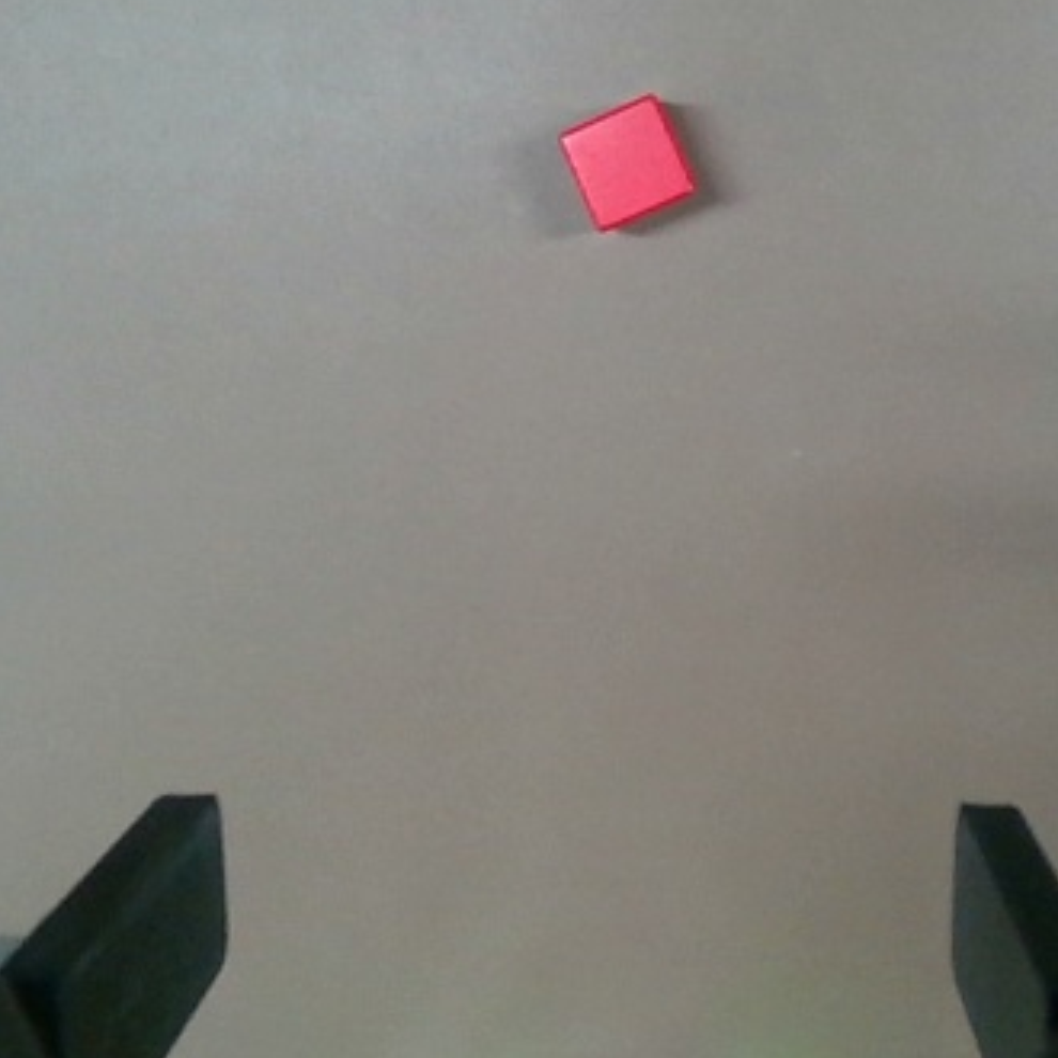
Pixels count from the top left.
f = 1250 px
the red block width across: 50 mm
